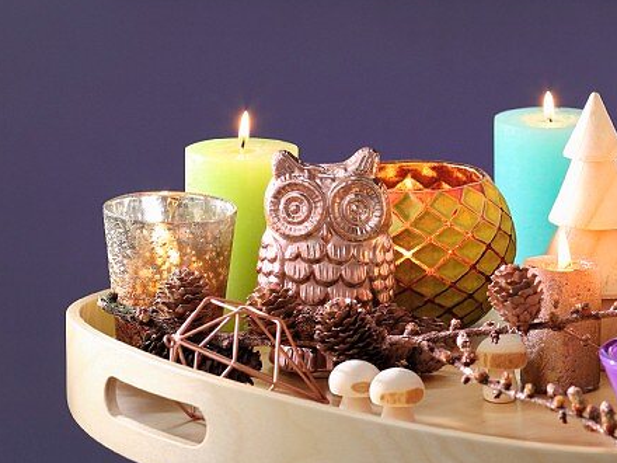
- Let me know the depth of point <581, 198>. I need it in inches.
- 47.0 inches
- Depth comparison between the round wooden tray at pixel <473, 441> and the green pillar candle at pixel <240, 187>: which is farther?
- The green pillar candle
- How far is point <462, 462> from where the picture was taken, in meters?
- 1.057 meters
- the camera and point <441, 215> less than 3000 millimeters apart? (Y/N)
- Y
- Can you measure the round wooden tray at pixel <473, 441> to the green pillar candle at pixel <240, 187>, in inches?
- 10.2 inches
